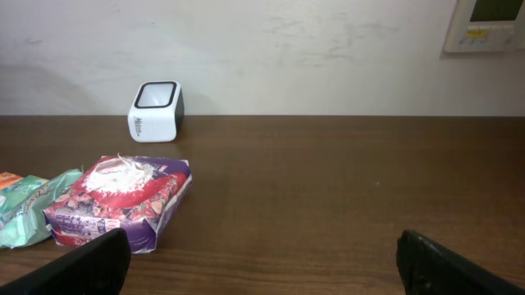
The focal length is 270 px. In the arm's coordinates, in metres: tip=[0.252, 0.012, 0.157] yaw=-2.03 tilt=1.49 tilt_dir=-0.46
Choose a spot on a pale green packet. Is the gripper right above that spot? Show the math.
Pale green packet: at (25, 230)
Where the gripper would land: below the picture
Gap right in the picture ≈ -0.257 m
Gap up in the picture ≈ 0.136 m
Picture right, in the arm's axes = (cos(yaw), sin(yaw)) = (cos(-2.03), sin(-2.03)) = (-0.443, -0.896)
Picture up, in the arm's axes = (-sin(yaw), cos(yaw)) = (0.896, -0.443)
Move = gap right × picture right + gap up × picture up = -0.257 × (-0.443, -0.896) + 0.136 × (0.896, -0.443) = (0.236, 0.170) m
Goal = tip + move = (0.252, 0.012) + (0.236, 0.170) = (0.488, 0.182) m
Distance to move = √(0.236² + 0.170²) = 0.291 m
Lined up (within 0.02 m)? 0.291 ≥ 0.02, so no
